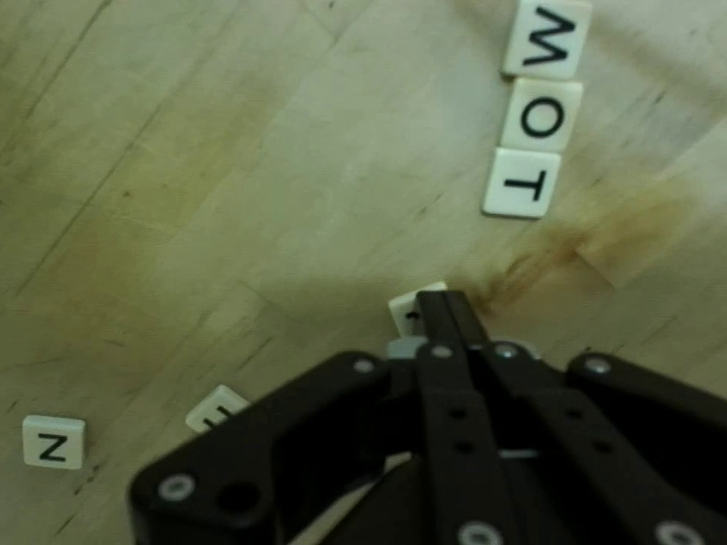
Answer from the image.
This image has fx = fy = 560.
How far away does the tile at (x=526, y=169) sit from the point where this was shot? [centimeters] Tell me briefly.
The estimated depth of the tile at (x=526, y=169) from the camera is 15.6 cm.

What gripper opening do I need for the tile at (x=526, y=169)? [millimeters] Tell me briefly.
To fit around the tile at (x=526, y=169), the fingers should spread 19 mm.

